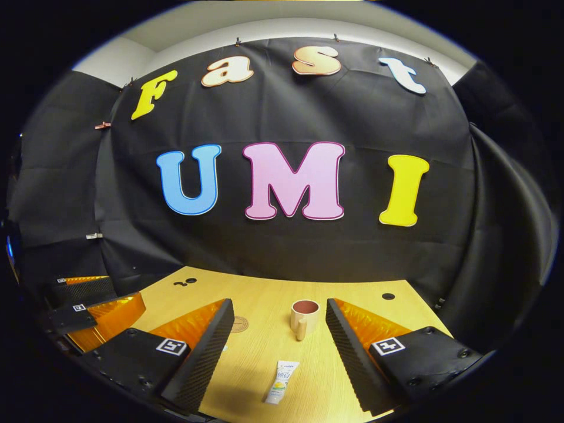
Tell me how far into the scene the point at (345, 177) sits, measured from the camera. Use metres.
0.618 m

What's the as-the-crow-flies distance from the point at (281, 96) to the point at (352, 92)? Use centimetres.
26.5 cm

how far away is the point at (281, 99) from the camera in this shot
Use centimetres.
57.8 cm

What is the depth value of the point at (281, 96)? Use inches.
22.7 in

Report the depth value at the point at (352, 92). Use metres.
0.530 m

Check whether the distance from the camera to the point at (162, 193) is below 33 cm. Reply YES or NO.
NO

